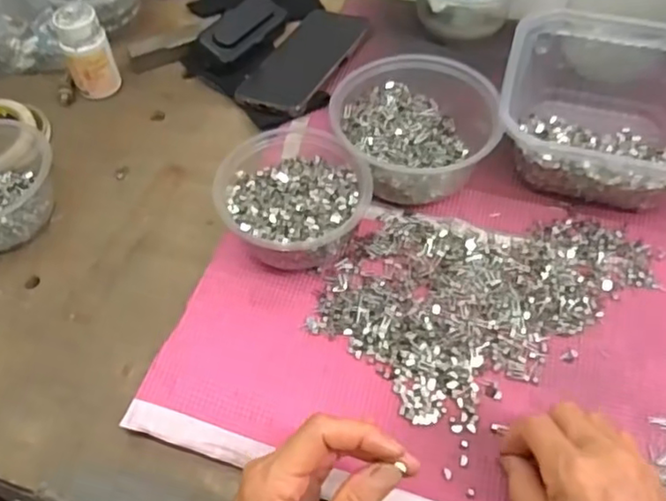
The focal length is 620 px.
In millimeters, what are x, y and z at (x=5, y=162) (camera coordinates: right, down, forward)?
(-293, -79, 545)

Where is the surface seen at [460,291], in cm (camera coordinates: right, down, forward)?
(9.5, 3.0, 47.1)

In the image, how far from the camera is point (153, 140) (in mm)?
586

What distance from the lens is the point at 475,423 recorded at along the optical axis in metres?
0.414

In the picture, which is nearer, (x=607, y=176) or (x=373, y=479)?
(x=373, y=479)

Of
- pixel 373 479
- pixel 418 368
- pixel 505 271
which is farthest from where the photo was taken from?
pixel 505 271

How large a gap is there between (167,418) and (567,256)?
0.319 m

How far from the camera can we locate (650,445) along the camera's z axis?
406 millimetres

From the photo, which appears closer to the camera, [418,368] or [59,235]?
[418,368]

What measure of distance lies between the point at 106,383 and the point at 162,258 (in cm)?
11.0

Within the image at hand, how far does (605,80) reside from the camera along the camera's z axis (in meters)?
0.601

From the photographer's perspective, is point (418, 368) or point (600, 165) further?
point (600, 165)

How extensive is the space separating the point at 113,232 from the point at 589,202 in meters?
0.396

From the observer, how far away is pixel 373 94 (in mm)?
533

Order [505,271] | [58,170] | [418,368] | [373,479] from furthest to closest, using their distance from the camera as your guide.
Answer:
1. [58,170]
2. [505,271]
3. [418,368]
4. [373,479]

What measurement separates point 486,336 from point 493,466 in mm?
90

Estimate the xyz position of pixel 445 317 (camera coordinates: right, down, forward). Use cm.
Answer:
(8.2, 4.9, 45.7)

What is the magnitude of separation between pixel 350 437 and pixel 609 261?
273 mm

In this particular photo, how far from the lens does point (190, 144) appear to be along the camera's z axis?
58.2cm

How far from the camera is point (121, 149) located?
1.897 ft

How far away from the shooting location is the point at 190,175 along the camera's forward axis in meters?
0.558

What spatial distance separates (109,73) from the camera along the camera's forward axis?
23.68 inches

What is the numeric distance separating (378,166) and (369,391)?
0.574ft
